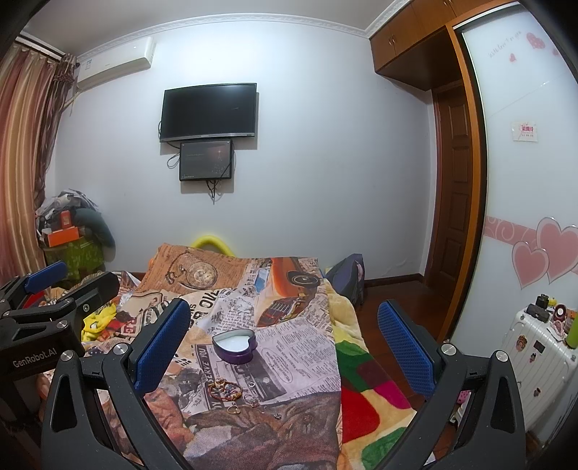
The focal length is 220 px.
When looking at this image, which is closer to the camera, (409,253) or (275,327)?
(275,327)

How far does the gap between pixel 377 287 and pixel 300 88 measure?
1900mm

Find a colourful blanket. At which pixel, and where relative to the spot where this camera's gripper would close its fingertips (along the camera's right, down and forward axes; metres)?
[364, 383], offset (0.156, 0.239, 0.212)

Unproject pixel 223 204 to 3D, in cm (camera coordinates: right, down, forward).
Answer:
(-44.5, -26.5, 162.8)

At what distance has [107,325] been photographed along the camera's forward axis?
0.518 metres

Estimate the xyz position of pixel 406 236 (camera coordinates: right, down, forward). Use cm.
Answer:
(120.4, -3.0, 192.6)

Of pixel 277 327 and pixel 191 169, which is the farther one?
pixel 191 169

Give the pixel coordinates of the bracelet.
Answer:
(225, 389)

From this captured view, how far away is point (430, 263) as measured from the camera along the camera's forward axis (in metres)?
1.893

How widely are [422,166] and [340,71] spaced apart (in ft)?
3.825

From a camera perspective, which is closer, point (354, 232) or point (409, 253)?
point (354, 232)

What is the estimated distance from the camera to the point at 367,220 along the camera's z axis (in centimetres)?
182.1

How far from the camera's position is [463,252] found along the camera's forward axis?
1.436 metres

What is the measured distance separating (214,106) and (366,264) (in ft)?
6.008

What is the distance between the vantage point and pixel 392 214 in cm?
184.6

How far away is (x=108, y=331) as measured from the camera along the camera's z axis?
1.630 ft

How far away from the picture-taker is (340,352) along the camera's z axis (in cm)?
44.8

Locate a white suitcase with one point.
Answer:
(538,362)

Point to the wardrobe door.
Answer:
[524, 180]

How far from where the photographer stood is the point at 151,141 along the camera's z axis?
1.420 m

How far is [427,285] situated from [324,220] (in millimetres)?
1317
